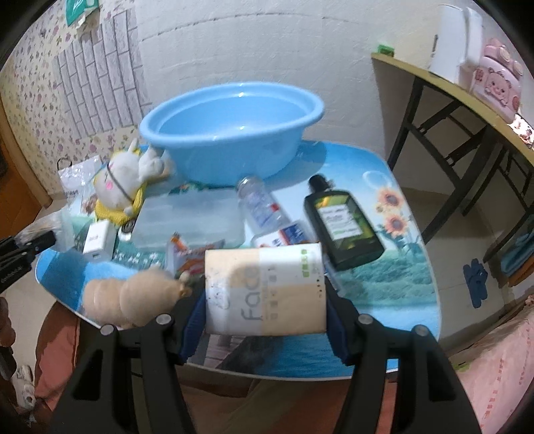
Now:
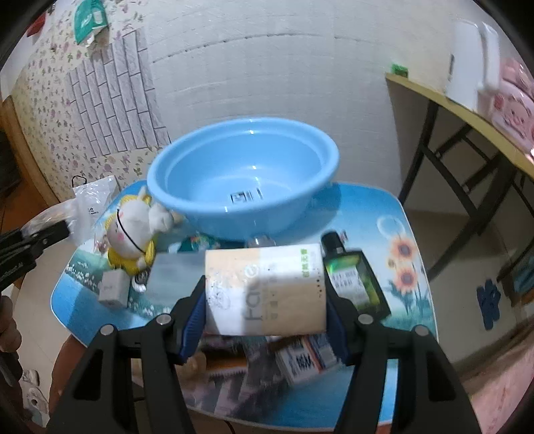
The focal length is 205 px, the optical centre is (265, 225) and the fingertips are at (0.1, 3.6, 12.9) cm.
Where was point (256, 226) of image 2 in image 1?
[246, 168]
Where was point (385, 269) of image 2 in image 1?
[374, 214]
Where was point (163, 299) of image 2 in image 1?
[150, 244]
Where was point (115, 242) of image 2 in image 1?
[103, 191]
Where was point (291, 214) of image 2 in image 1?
[279, 160]
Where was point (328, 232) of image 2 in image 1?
[315, 175]
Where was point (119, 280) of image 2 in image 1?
[105, 230]
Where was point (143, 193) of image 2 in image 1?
[134, 146]
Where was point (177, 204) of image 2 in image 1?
[171, 141]
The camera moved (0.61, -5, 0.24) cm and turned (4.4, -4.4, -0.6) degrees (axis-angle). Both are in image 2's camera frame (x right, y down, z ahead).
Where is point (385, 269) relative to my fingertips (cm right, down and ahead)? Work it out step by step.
Same point in image 1: (374, 214)
Lens distortion: too large to triangulate
Depth by eye: about 22.0 cm
Right of the camera: about 15.1 cm
Down from the camera: about 5.5 cm
From the fingertips = (right, down, depth) - fingertips = (15.1, 5.5, 22.0) - (0.1, 3.6, 12.9) = (15.0, 1.9, 9.1) cm
Between the fingers? no
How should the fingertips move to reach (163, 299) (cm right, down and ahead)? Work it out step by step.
Same point in image 1: (150, 244)
Lens distortion: too large to triangulate
Depth by eye: about 18.6 cm
Right of the camera: about -10.7 cm
Down from the camera: about 7.8 cm
From the fingertips = (right, down, depth) - fingertips = (-10.7, 7.8, 18.6) - (0.1, 3.6, 12.9) = (-10.8, 4.2, 5.7) cm
Between the fingers? no
